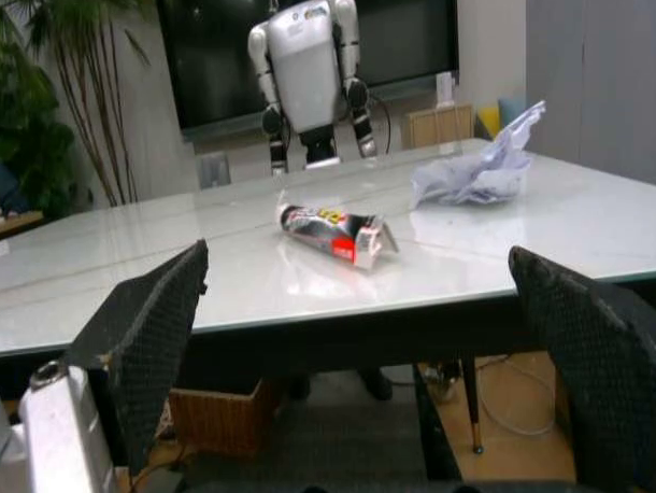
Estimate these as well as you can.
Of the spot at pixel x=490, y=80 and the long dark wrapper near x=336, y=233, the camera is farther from the spot at pixel x=490, y=80.
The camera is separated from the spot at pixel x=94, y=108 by 2.5 m.
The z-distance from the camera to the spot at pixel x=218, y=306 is 0.3 m.
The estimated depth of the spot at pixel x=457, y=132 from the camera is 2.1 m.
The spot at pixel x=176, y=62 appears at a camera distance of 2.4 m.
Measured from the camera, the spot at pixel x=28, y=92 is 2.0 m away.
